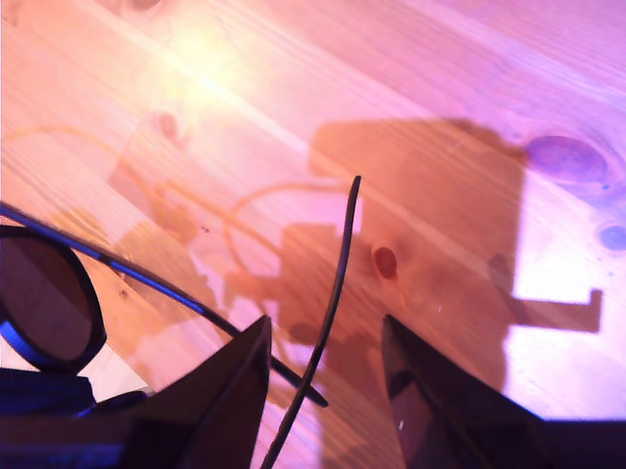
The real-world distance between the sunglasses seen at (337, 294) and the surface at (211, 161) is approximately 11.0 centimeters.
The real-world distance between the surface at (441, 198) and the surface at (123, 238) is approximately 20.0 centimeters.
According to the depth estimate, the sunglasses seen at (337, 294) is 24.0 centimeters from the camera.
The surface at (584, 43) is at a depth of 20.3 centimeters.
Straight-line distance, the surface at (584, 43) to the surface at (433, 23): 7.0 centimeters.
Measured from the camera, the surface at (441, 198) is 22.2 centimeters away.
